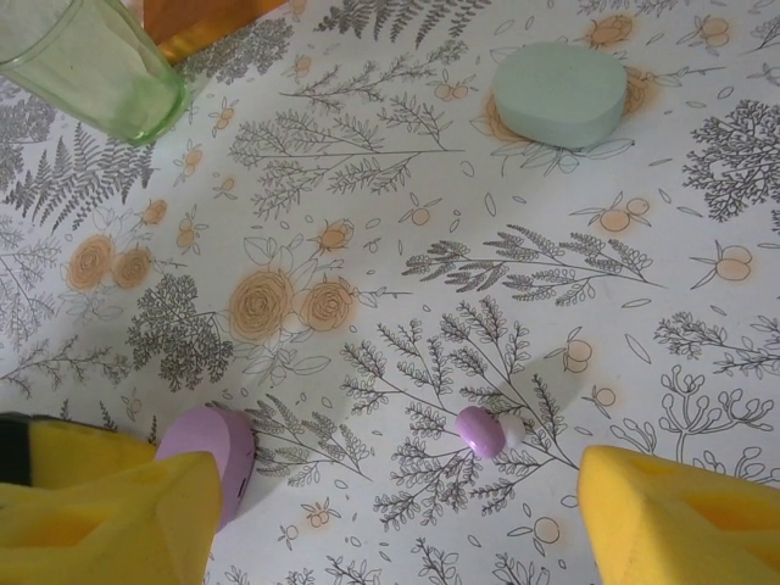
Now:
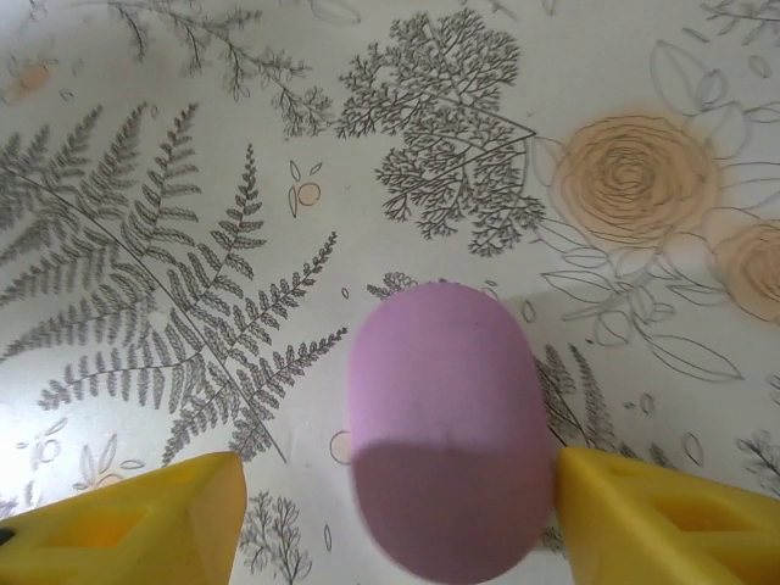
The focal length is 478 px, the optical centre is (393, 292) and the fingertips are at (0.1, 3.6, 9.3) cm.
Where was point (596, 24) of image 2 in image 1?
[218, 247]
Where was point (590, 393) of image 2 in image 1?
[281, 409]
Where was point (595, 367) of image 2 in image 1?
[278, 396]
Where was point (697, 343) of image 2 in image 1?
[309, 357]
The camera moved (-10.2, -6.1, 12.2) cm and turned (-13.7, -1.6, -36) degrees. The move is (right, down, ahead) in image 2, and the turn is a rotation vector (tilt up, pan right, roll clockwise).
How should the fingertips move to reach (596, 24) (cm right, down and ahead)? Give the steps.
Match in image 1: (218, 247)
Lens distortion: small
Corrected for the turn = (218, 247) rotated by (13.7, 1.6, 36) degrees = (319, 35)
Shift in x = 319 - 596 = -277 px
Pixels from centre = 319 - 393 = -74 px
Depth = (focal length * move right - pixels from centre * move ahead) / shift = (478 * (-10.2) - (-74) * 12.2) / (-277) = (-4875.6 - (-902.8)) / (-277) = -3972.8 / (-277) = 14.3 cm
Right of the camera ~ 6.2 cm
Down from the camera ~ -8.1 cm
Offset = (right, down, depth) - fingertips = (6.2, -8.1, 14.3) - (0.1, 3.6, 9.3) = (6.1, -11.7, 5.0) cm
Between the fingers? no
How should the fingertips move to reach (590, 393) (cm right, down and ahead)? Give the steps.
Match in image 1: (281, 409)
Lens distortion: small
Corrected for the turn = (281, 409) rotated by (13.7, 1.6, 36) degrees = (283, 217)
Shift in x = 283 - 590 = -307 px
Pixels from centre = 283 - 393 = -110 px
Depth = (focal length * move right - pixels from centre * move ahead) / shift = (478 * (-10.2) - (-110) * 12.2) / (-307) = (-4875.6 - (-1342)) / (-307) = -3533.6 / (-307) = 11.5 cm
Right of the camera = (x - centre x) * depth / focal length = (590 - 393) * 11.5 / 478 = 4.7 cm
Down from the camera = (y - centre y) * depth / focal length = (393 - 292) * 11.5 / 478 = 2.4 cm
Offset = (right, down, depth) - fingertips = (4.7, 2.4, 11.5) - (0.1, 3.6, 9.3) = (4.6, -1.2, 2.2) cm
Between the fingers? no
